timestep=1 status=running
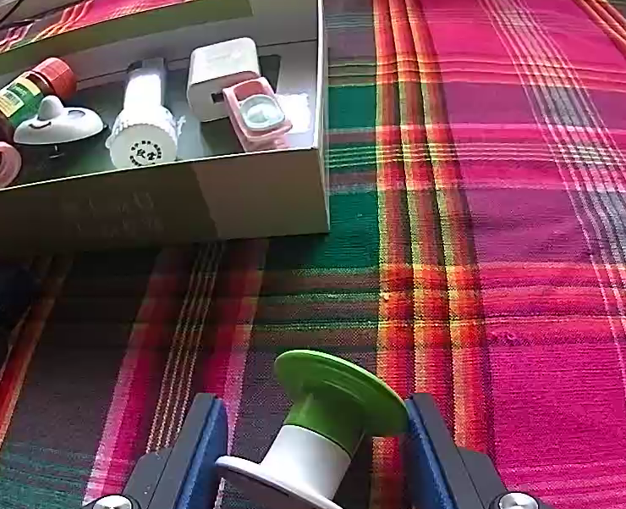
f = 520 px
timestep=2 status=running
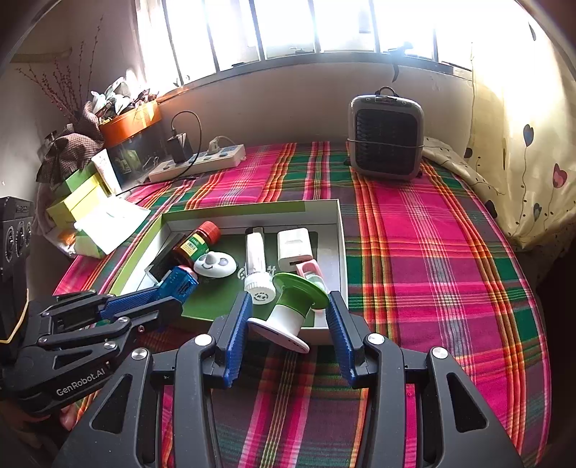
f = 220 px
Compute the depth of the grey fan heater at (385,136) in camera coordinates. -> 273 millimetres
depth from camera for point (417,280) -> 186 millimetres
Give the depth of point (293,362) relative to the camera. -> 153 millimetres
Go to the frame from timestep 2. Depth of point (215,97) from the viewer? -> 501 millimetres
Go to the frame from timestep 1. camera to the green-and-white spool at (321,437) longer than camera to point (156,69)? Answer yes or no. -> No
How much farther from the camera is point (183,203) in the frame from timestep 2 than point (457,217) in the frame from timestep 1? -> 183 millimetres
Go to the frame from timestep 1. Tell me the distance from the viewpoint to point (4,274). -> 164 millimetres
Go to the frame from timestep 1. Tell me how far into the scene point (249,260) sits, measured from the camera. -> 169 millimetres
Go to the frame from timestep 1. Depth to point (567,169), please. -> 179 millimetres
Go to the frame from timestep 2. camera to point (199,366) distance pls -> 63 millimetres
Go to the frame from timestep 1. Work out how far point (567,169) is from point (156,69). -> 201 millimetres
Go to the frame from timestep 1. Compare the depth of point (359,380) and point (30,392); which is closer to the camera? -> Point (359,380)
